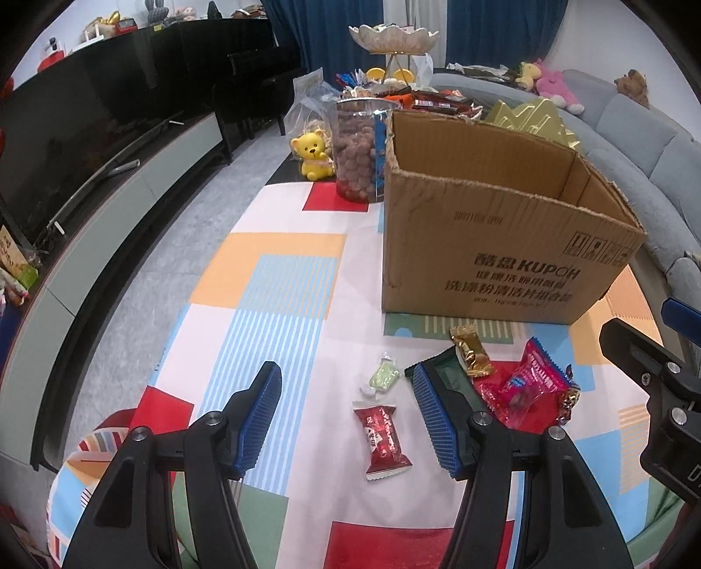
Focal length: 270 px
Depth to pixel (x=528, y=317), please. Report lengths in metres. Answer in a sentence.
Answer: The estimated depth of pixel (x=528, y=317) from the camera is 0.232 m.
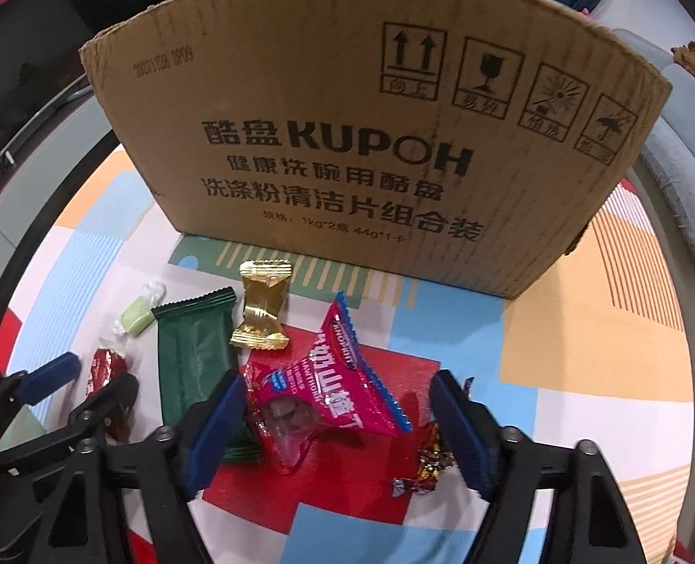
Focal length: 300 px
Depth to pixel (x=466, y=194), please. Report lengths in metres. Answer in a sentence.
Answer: The estimated depth of pixel (x=466, y=194) from the camera is 0.103 m.
